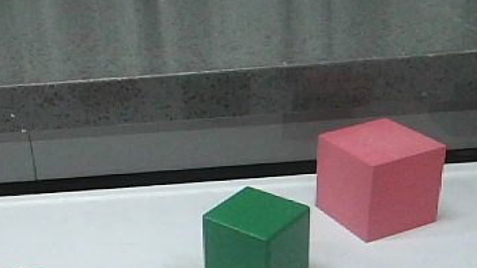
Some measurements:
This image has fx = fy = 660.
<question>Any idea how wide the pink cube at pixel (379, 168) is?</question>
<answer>Around 8 cm, I'd say.</answer>
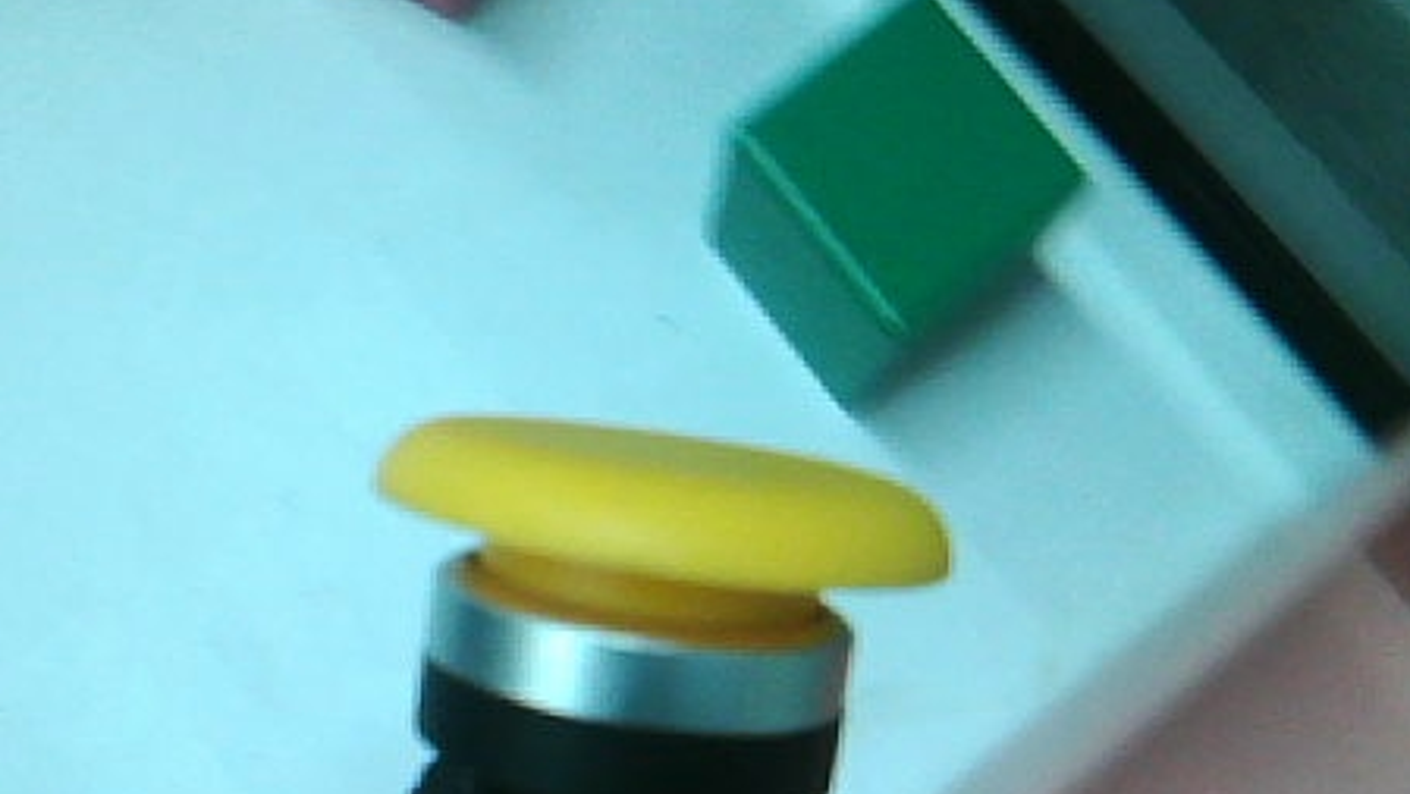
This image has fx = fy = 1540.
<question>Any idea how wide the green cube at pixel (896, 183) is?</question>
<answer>Around 6 cm, I'd say.</answer>
